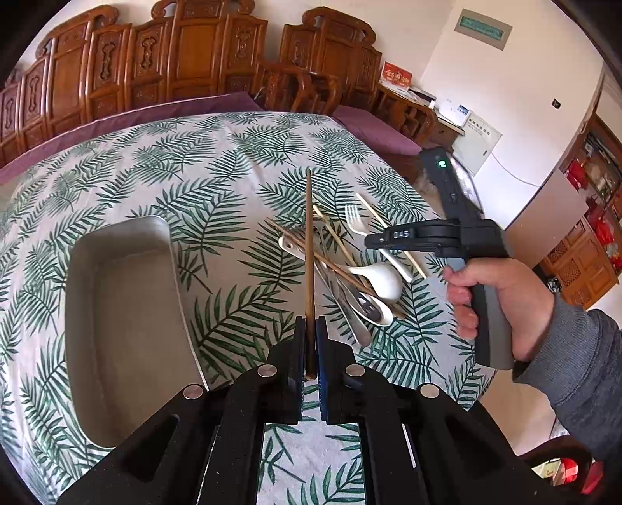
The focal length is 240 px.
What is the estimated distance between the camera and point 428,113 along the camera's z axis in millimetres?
1010

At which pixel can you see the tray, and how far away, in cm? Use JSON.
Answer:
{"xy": [117, 311], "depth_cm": 18.6}

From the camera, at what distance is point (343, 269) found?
28.8cm

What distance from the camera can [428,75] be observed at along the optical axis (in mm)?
1329

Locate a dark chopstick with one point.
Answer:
(308, 249)

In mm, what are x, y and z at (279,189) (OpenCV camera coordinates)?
(-50, -120, 368)

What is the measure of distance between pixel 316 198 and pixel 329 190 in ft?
0.121

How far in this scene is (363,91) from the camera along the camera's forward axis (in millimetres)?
1249

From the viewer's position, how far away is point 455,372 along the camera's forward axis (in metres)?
0.250

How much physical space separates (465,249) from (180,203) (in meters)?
0.347

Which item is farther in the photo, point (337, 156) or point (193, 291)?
point (337, 156)

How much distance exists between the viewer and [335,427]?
7.31 inches

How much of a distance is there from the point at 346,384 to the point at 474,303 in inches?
6.85

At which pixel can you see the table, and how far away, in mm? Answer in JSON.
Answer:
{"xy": [218, 163], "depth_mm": 373}

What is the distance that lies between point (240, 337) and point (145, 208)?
0.765 feet

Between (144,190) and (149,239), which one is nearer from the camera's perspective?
(149,239)

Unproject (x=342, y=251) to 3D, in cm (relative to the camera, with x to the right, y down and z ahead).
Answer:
(4.3, -1.8, 32.2)

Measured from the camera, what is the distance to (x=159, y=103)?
2.580 feet

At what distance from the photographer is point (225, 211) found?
0.309 metres

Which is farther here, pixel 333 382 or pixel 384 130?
pixel 384 130
